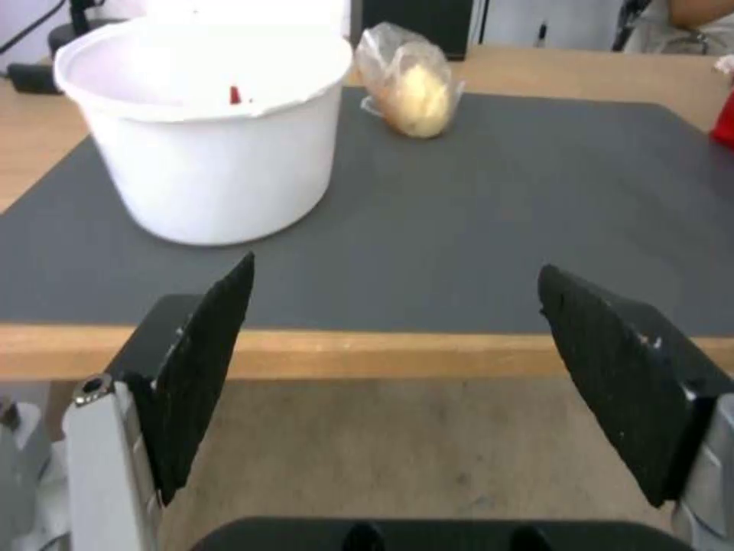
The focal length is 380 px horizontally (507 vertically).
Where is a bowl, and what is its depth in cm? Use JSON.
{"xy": [200, 131], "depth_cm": 23.6}
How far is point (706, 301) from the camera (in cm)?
29.0
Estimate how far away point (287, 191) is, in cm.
29.4
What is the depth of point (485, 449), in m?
1.05
